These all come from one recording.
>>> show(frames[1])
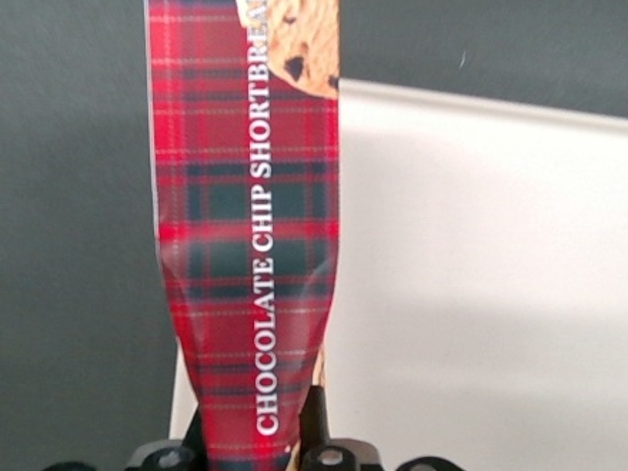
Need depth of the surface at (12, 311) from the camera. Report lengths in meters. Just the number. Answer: 0.300
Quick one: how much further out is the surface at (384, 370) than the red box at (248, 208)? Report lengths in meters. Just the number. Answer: 0.203
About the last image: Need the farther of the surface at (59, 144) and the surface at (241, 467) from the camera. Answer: surface at (59, 144)
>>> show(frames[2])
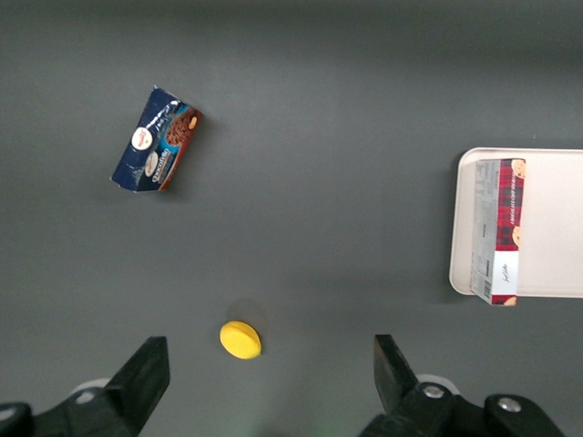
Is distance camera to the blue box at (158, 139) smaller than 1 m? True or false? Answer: True.
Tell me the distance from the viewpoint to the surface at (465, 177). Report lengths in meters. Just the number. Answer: 0.622
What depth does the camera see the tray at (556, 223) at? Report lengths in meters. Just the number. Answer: 0.635
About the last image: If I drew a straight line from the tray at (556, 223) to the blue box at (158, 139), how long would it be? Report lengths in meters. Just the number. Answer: 0.697
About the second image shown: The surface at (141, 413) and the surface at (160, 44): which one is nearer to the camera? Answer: surface at (141, 413)
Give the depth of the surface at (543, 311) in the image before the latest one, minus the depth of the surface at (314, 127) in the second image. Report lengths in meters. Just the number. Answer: -0.297
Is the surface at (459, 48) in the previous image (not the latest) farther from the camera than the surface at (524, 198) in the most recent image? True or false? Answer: False.
